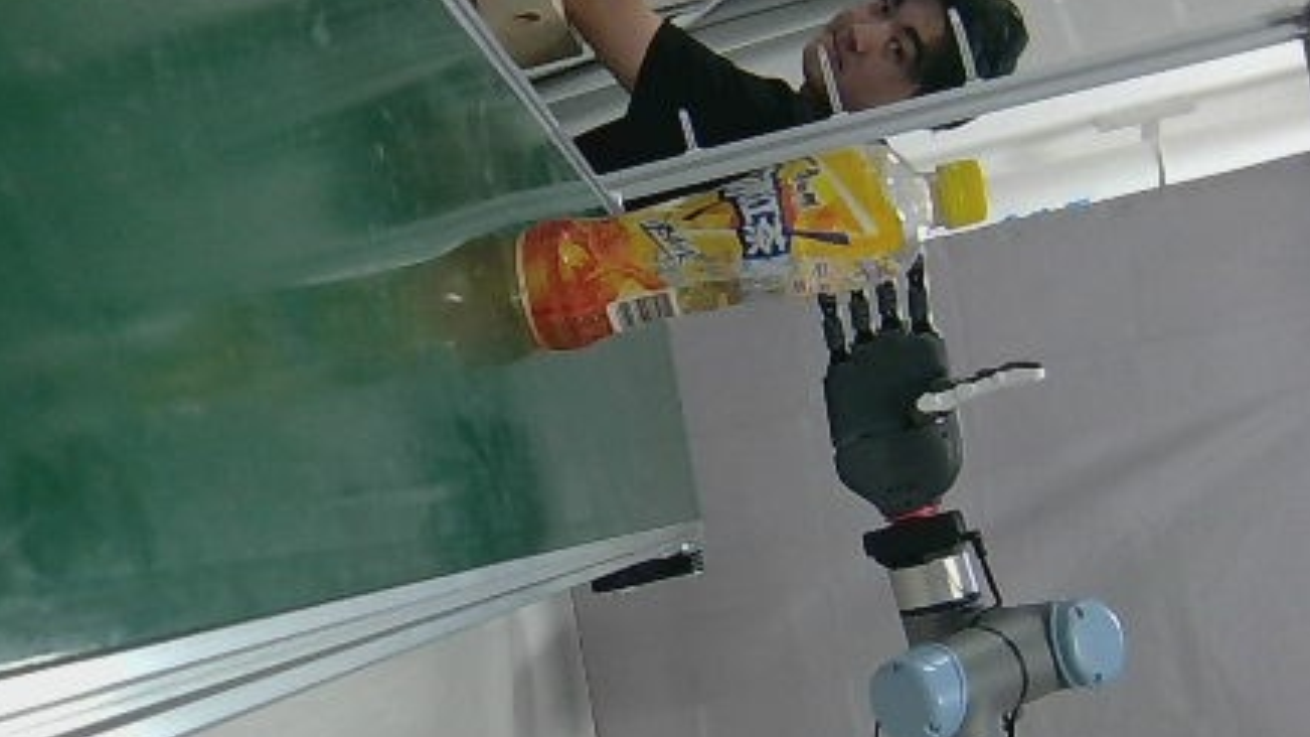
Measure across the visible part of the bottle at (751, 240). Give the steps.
Real size ≈ 5.9 cm
Endpoints: (739, 178), (762, 293)
Size in the image = √((762 − 739)² + (293 − 178)²) = 117 px
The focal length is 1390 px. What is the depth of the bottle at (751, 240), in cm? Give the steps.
Distance from the camera = focal length × real size / size in the image = 1390 × 5.9 / 117 = 70.1 cm
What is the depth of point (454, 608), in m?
0.45
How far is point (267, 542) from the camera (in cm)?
31.0
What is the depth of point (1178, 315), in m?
1.48
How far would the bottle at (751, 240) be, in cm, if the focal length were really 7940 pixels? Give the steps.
Distance from the camera = focal length × real size / size in the image = 7940 × 5.9 / 117 = 400.4 cm
